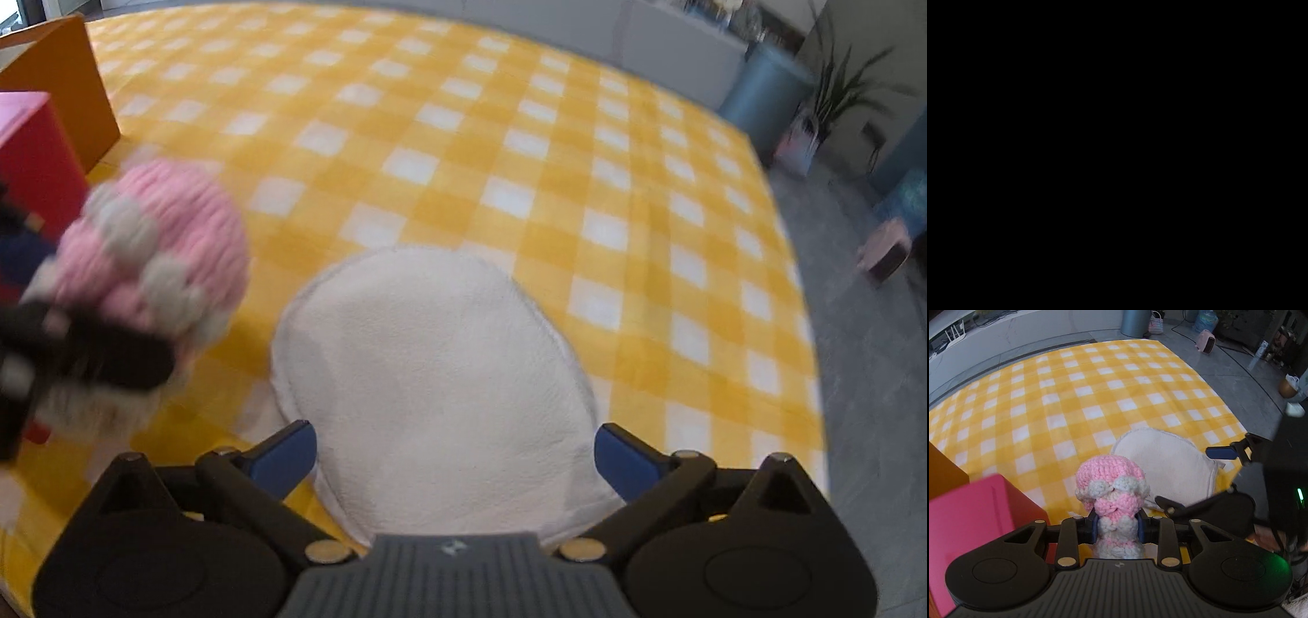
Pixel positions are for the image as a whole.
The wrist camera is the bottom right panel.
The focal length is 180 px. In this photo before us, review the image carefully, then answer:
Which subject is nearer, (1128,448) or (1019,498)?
(1019,498)

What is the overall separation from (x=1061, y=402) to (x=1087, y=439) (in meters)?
0.090

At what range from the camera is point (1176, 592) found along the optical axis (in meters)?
0.047

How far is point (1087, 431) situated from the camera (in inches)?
10.28

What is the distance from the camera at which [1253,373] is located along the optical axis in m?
1.433

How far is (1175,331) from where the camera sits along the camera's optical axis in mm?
1506

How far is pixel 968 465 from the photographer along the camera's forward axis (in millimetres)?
207

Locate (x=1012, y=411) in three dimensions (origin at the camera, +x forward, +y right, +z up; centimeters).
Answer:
(25.8, -18.8, 9.9)

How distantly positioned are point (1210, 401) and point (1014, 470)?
394mm

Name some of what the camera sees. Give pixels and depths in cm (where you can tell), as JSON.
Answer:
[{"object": "blue bin", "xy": [1133, 322], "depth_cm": 111.9}, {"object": "cushion", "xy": [1168, 461], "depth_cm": 24.6}, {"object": "small pink heater", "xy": [1206, 342], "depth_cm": 119.8}, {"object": "orange box", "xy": [943, 464]}, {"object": "pink box", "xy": [971, 513], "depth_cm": 8.3}, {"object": "yellow checked blanket", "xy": [1076, 388], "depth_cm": 29.5}]

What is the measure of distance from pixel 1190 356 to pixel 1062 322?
114.1 cm

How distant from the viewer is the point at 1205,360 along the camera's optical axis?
1.259 meters

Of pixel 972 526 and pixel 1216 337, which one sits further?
pixel 1216 337

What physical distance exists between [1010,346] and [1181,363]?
56.39 inches

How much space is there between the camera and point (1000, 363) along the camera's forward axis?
945 mm

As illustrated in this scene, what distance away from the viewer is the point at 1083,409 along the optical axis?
0.277 metres

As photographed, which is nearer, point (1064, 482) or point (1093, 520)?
point (1093, 520)

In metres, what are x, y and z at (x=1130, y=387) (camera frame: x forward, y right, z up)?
(0.310, 0.021, 0.152)
